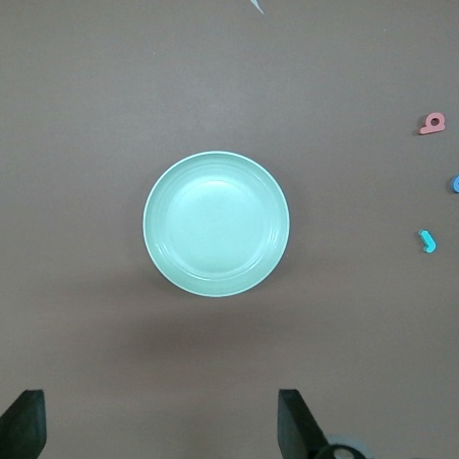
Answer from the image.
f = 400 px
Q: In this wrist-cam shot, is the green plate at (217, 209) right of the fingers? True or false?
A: true
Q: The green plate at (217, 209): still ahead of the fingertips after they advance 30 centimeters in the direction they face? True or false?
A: true
